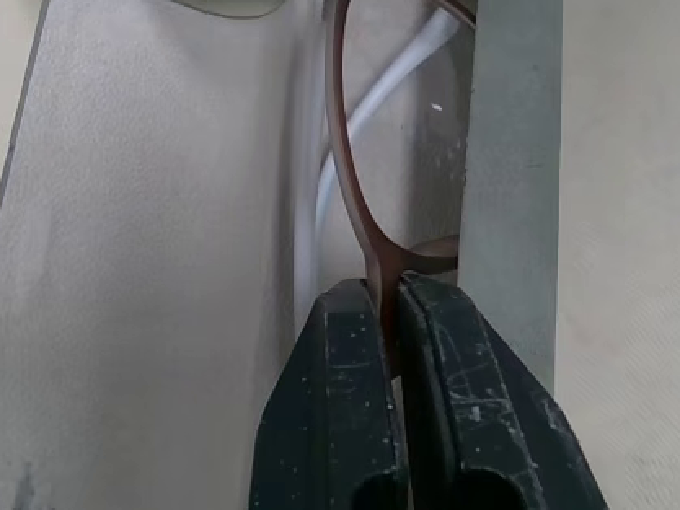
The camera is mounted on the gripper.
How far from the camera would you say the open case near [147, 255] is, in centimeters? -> 13.7 centimetres
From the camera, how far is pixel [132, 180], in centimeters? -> 14.0 centimetres
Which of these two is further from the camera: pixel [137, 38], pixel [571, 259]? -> pixel [137, 38]
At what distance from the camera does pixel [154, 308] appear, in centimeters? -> 13.5 centimetres
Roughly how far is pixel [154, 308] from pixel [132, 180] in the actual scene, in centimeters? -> 2.9 centimetres
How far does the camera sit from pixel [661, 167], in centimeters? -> 12.3 centimetres
